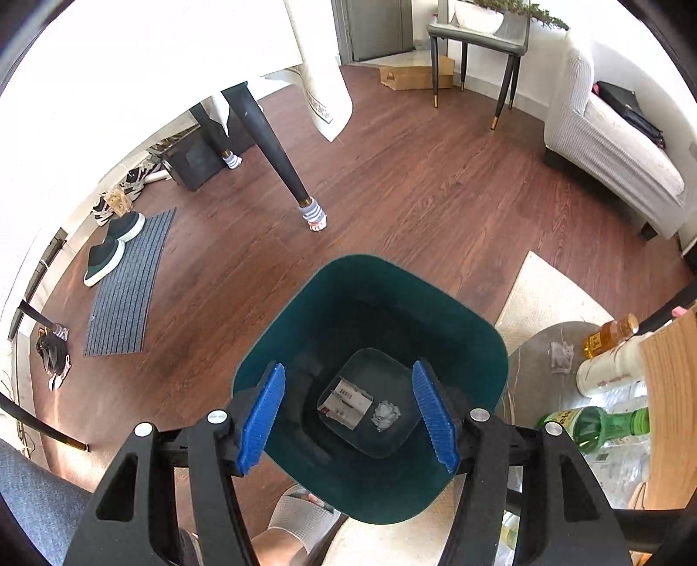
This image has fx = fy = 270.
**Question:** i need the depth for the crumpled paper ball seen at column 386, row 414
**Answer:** Depth: 445 mm.

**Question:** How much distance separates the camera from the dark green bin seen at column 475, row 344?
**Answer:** Roughly 262 mm from the viewpoint.

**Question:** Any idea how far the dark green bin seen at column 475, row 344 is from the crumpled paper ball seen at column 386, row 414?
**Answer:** It comes to 255 mm.

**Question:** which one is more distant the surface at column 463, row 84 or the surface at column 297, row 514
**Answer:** The surface at column 463, row 84, by depth.

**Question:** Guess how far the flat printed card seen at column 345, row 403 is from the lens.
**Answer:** The depth is 462 mm.

